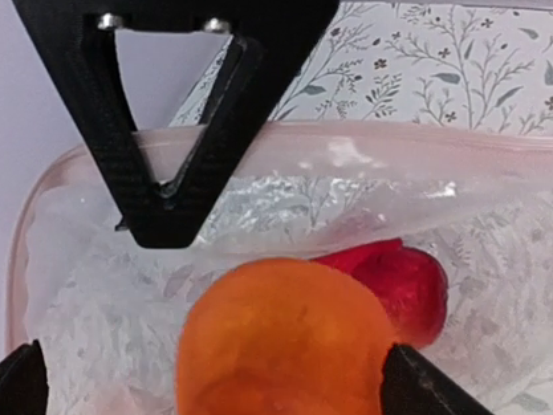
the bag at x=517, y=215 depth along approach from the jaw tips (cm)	19.0
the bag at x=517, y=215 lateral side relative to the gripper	right
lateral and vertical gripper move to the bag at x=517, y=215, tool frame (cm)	right by 24.6, down by 9.7
